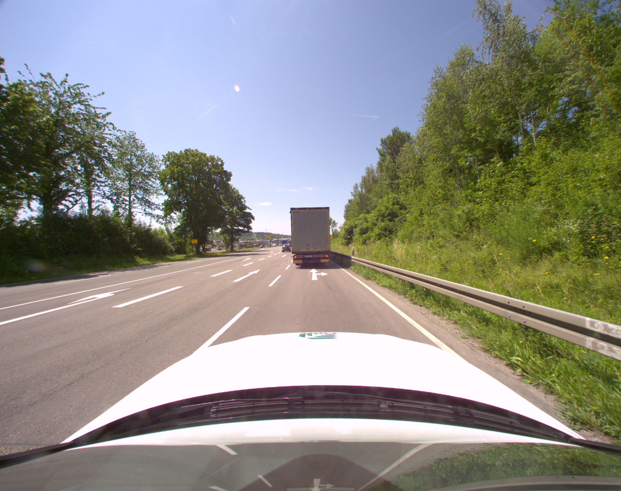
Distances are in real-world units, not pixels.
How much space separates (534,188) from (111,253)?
112ft

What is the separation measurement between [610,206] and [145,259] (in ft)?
116

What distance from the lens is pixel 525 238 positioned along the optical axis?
7.33 m

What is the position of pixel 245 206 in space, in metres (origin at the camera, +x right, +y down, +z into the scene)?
(-18.86, -10.01, 63.06)

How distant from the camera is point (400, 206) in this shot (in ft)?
74.8

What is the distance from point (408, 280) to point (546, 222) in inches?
219

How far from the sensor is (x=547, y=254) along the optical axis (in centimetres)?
688

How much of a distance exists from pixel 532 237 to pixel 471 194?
7.23 m

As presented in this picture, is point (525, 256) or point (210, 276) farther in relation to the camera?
point (210, 276)

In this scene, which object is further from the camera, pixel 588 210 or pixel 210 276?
pixel 210 276

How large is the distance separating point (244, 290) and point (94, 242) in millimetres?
24036

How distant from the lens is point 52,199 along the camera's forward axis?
20671 millimetres

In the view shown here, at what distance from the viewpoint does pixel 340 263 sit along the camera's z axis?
18.2 m

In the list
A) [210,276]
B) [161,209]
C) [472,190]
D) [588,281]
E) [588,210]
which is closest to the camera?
[588,281]

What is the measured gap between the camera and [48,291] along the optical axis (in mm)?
8528

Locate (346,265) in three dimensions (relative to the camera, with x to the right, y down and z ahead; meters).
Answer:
(2.20, 1.50, 16.25)

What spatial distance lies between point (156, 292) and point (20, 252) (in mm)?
17894

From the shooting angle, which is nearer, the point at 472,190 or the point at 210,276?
the point at 210,276

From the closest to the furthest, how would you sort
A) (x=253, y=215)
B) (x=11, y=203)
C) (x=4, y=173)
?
1. (x=4, y=173)
2. (x=11, y=203)
3. (x=253, y=215)

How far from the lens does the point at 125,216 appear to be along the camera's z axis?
81.5 feet

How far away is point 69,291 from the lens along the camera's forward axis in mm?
8536

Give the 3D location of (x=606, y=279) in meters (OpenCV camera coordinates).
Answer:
(5.82, 0.69, 4.64)

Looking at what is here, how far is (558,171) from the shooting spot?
7993 mm
